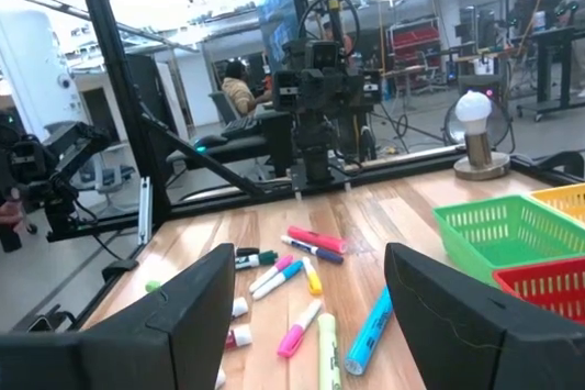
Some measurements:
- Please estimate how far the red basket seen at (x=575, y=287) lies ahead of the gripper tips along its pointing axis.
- 16.3 cm
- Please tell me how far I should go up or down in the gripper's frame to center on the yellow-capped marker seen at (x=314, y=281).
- 20.1 cm down
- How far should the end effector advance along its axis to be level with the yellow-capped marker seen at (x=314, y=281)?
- 28.0 cm
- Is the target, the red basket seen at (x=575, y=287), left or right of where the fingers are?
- right
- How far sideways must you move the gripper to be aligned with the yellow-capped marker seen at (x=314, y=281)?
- 3.7 cm to the right
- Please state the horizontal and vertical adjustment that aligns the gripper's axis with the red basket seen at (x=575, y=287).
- 25.0 cm to the right; 12.7 cm down
